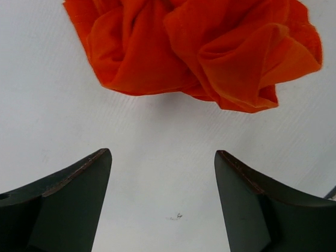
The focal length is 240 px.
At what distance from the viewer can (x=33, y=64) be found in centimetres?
25.6

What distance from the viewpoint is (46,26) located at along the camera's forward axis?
0.240 meters

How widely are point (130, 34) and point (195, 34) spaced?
0.049 m

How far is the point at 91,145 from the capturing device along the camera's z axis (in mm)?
286

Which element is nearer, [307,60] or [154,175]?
[307,60]

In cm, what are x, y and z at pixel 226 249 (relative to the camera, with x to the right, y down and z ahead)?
(8.4, 17.7, 33.1)

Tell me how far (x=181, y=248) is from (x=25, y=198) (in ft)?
1.021

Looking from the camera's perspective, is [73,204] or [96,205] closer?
[73,204]

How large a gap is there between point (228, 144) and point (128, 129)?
0.383ft

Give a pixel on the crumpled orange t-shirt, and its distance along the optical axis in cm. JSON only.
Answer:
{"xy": [192, 39], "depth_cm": 17.5}

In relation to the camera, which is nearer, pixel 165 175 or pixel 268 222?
pixel 268 222

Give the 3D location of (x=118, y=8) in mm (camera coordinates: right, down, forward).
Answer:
(-40, -95, 190)

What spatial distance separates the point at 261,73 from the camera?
0.130m

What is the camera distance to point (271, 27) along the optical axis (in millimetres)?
119

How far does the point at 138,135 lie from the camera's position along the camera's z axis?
276 mm

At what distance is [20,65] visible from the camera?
10.12 inches

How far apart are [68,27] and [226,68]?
18.0 centimetres

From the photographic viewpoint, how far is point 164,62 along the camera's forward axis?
193mm
